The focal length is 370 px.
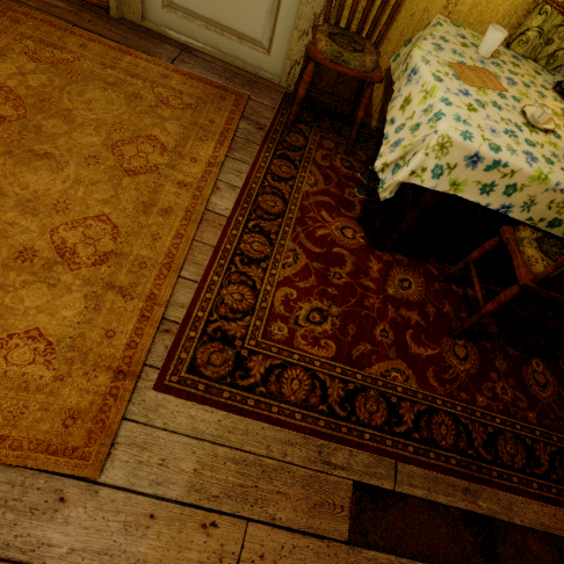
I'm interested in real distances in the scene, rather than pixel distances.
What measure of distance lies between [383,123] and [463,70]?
1141 mm

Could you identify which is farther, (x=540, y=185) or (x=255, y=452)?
(x=540, y=185)

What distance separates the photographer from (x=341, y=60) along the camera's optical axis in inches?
89.9

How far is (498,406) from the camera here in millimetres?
1897

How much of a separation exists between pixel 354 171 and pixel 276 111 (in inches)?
28.9

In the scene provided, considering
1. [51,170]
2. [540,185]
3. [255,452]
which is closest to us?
[255,452]

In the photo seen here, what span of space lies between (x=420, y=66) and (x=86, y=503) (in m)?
2.37

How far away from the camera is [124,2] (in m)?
2.90

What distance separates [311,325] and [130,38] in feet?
8.24

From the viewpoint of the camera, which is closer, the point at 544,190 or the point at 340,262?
the point at 544,190

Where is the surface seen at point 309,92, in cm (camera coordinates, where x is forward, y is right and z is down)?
(305, 23, -149)

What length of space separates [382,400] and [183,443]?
928mm

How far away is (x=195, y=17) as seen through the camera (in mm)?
2923

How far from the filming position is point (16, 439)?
1.33 metres

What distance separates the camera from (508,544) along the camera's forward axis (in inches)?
60.7

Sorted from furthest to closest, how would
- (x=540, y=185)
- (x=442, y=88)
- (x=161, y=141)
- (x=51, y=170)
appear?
(x=161, y=141) → (x=51, y=170) → (x=442, y=88) → (x=540, y=185)

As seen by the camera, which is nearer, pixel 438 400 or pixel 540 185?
pixel 540 185

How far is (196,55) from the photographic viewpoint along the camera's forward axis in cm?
299

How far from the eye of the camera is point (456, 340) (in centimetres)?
208

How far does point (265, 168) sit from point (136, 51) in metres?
1.29

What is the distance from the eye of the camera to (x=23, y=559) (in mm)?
1161

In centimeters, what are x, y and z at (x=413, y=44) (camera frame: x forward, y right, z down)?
(237, 83, -147)

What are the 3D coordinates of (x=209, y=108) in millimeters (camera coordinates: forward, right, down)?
(2643, -481, -1164)
